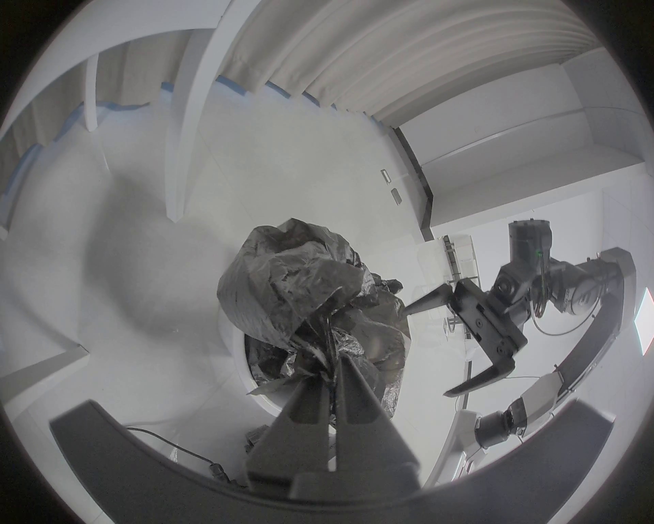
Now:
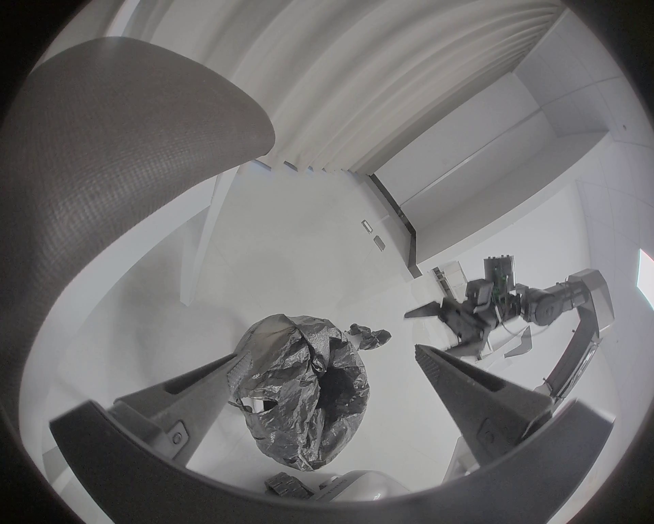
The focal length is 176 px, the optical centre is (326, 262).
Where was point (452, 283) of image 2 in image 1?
[459, 256]
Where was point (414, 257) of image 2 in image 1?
[428, 220]
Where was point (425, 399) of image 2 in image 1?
[417, 364]
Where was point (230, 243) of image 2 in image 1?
[234, 161]
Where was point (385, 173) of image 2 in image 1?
[411, 128]
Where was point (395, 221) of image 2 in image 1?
[414, 181]
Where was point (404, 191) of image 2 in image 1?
[428, 152]
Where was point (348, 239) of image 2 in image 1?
[365, 183]
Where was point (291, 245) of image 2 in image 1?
[303, 174]
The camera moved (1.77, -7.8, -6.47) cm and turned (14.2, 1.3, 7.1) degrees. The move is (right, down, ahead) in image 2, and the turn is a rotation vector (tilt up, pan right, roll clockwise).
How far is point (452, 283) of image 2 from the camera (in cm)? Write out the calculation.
Same point in image 1: (459, 256)
Lens distortion: too large to triangulate
Estimated depth: about 232.4 cm
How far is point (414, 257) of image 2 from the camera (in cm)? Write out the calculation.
Same point in image 1: (428, 220)
Lens distortion: too large to triangulate
Estimated depth: about 176.5 cm
